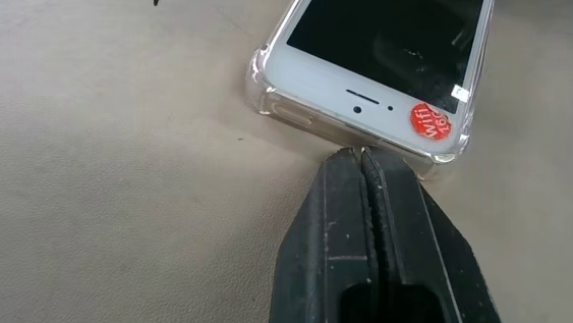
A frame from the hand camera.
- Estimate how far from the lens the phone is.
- About 11.4 cm.
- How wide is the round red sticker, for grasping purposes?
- Around 1.1 cm across.
